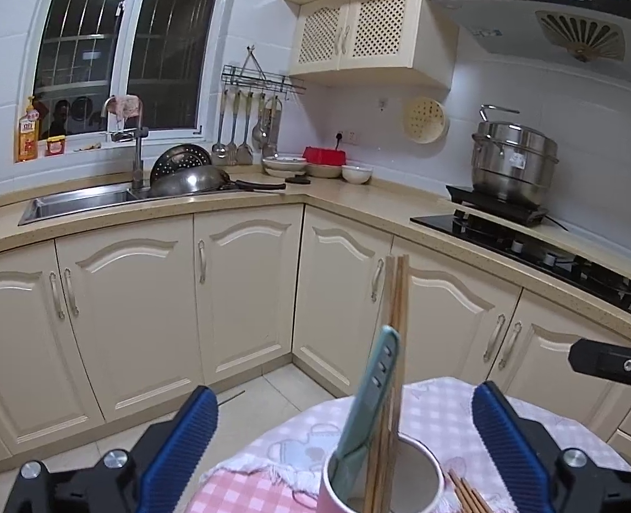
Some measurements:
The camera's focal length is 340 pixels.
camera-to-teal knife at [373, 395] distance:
0.2 m
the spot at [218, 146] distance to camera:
1.5 m
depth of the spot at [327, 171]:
1.7 m
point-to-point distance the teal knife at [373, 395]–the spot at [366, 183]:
1.6 m
